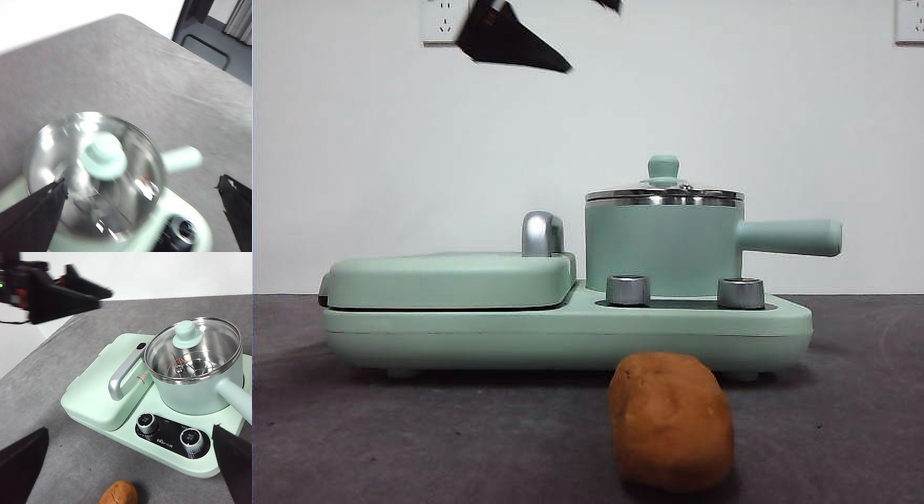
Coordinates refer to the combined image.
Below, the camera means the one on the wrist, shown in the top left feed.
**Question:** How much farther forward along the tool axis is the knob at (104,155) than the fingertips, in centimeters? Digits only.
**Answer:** 11.1

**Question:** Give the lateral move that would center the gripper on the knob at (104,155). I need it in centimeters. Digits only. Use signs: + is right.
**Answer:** -4.1

